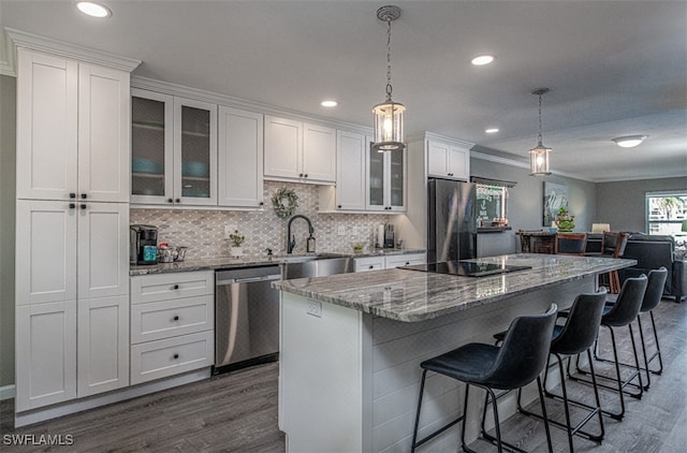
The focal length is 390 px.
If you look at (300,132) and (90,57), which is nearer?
(90,57)

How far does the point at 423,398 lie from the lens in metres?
1.92

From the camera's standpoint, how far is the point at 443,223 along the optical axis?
193 inches

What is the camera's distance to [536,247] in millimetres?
6941

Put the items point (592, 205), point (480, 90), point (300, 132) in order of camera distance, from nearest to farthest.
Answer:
point (480, 90) < point (300, 132) < point (592, 205)

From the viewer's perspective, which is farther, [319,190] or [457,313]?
[319,190]

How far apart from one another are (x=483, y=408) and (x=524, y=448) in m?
0.28

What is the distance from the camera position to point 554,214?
8828 mm

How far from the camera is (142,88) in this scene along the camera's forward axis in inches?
120

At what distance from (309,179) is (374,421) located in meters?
2.85

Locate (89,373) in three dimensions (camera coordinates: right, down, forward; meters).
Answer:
(-1.69, 0.98, 2.57)

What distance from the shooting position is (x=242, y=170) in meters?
3.60

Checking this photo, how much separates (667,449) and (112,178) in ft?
12.4

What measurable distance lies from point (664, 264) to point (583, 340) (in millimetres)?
5553

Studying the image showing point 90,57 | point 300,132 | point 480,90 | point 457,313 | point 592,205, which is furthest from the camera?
point 592,205

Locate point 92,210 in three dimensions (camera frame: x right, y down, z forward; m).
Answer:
(-1.69, -0.10, 2.60)

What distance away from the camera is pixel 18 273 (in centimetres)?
235

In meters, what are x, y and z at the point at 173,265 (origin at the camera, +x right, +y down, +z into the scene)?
(-1.33, 0.31, 3.03)

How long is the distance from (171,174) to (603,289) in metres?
3.18

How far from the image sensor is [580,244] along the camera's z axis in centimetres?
612

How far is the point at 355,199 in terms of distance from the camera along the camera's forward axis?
4.52 meters

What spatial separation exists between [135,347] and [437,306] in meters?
2.30

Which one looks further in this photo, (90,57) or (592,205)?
(592,205)
